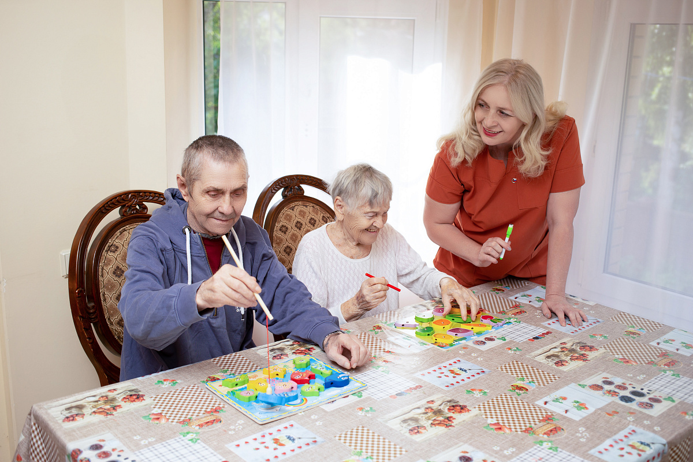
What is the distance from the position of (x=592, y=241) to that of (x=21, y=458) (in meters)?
2.54

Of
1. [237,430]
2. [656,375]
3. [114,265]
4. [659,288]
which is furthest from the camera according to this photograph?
[659,288]

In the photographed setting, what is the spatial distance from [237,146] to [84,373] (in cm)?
122

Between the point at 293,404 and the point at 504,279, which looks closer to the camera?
the point at 293,404

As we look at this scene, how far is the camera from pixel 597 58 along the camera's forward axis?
2.62 metres

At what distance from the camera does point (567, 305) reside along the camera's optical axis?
1762 mm

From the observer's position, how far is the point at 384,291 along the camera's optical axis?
173 centimetres

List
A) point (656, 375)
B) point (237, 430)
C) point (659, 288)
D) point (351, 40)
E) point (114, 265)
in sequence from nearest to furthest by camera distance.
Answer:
1. point (237, 430)
2. point (656, 375)
3. point (114, 265)
4. point (659, 288)
5. point (351, 40)

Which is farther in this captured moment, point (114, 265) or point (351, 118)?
point (351, 118)

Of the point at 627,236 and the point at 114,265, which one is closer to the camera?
the point at 114,265

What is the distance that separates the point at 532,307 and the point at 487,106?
2.33 ft

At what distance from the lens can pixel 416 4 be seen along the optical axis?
305 cm

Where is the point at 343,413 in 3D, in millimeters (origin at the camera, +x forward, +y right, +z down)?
(1145, -7, 383)

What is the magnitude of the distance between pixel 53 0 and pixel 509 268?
6.10ft

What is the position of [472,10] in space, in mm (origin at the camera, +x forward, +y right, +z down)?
(3039, 700, -1227)

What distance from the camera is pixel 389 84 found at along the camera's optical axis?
3.08 m

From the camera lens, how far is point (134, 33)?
2053mm

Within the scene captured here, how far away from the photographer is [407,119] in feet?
10.3

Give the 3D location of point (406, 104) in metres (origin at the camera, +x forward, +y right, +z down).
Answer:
(3.12, 0.34, -0.72)

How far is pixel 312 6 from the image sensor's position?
298cm

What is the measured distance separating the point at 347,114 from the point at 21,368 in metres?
2.01

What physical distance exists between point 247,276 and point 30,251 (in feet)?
3.68

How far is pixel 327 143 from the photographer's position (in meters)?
3.12
